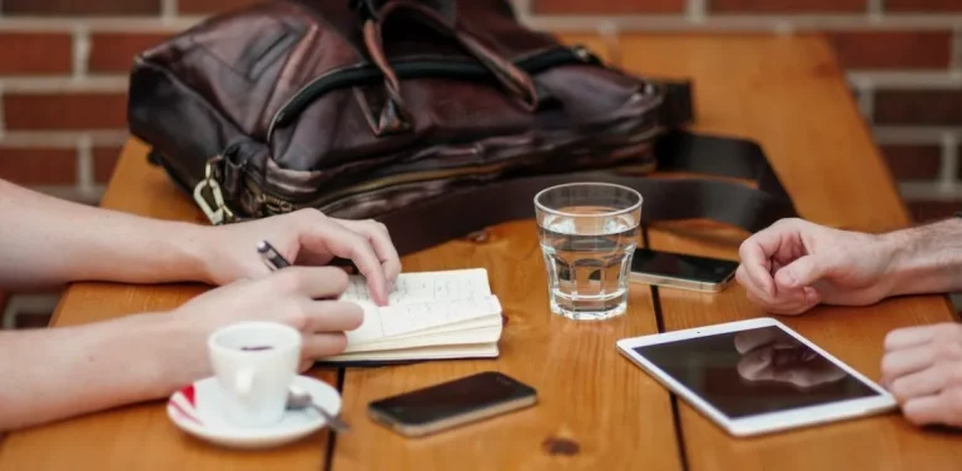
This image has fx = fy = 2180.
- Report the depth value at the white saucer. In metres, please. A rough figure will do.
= 1.4
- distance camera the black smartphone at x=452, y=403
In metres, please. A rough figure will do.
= 1.5
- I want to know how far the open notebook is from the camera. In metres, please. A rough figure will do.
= 1.6
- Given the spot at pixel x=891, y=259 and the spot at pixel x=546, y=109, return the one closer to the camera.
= spot at pixel x=891, y=259
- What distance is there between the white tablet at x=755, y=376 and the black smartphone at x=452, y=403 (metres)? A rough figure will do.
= 0.2
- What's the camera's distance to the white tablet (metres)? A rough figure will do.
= 1.5
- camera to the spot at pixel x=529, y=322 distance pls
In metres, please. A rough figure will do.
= 1.6
